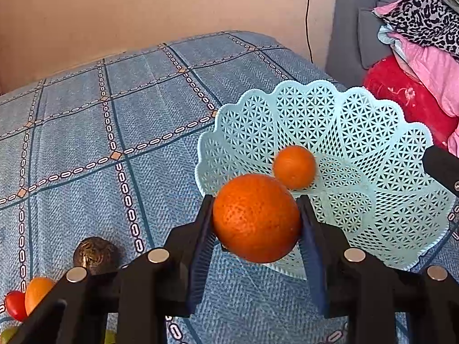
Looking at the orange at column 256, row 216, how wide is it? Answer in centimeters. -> roughly 3.3 cm
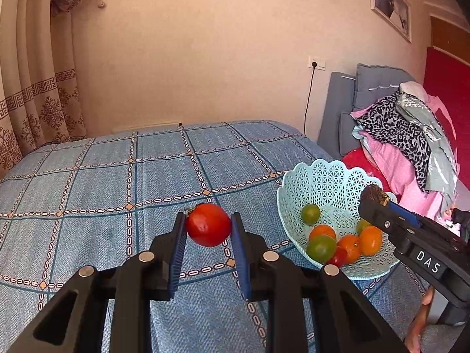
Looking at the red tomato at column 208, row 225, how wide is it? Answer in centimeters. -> roughly 2.5 cm
